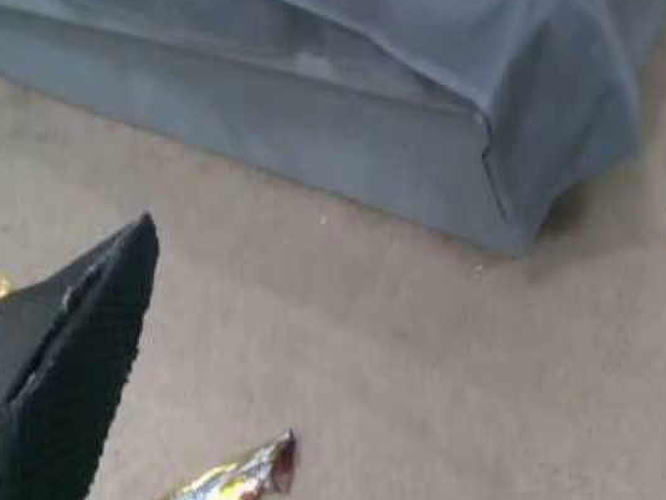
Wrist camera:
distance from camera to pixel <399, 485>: 24.2 inches
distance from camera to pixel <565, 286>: 27.8 inches
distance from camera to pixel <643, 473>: 22.0 inches
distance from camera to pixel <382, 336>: 28.8 inches
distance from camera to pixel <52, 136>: 49.2 inches
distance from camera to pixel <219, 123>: 38.9 inches
